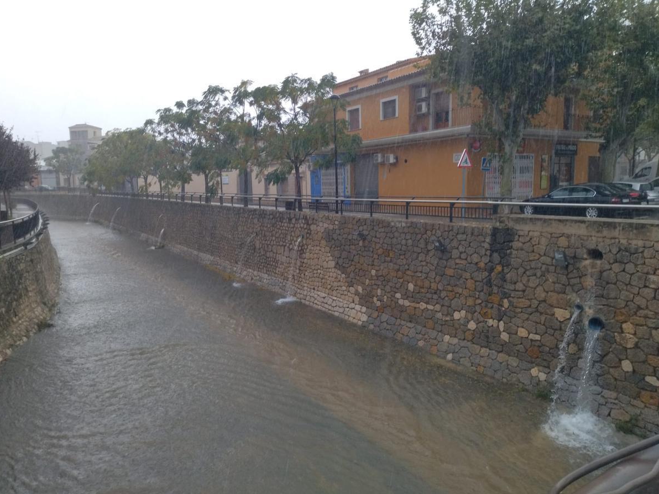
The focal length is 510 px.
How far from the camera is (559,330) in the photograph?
875cm

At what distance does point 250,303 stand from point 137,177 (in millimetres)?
27261

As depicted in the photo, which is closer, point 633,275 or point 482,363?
point 633,275

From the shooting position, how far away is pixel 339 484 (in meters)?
6.87

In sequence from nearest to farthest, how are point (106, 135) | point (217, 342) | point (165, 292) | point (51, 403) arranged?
1. point (51, 403)
2. point (217, 342)
3. point (165, 292)
4. point (106, 135)

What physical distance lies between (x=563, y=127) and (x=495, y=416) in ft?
48.5

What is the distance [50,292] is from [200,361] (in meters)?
7.80

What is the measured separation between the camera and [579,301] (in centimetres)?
847

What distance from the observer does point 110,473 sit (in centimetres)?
713

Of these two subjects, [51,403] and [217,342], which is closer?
[51,403]

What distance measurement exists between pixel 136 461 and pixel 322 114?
48.0ft

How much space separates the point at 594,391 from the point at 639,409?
709 millimetres

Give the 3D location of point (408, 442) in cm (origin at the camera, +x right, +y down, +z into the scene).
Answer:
(122, 304, 785)

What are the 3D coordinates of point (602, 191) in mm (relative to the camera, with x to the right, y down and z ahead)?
(7443, -1513, 13823)

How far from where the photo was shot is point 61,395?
9.69 metres

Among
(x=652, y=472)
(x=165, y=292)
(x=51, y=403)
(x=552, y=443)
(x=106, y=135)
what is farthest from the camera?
(x=106, y=135)

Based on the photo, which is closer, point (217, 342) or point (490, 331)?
point (490, 331)

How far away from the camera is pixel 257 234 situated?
19685 mm

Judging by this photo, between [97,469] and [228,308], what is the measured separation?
8881 mm

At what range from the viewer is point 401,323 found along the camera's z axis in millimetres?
12266

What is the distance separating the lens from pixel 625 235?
7.88 meters

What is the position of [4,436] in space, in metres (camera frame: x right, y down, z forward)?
(-5.24, 3.06, 8.17)

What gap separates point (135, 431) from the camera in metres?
8.24
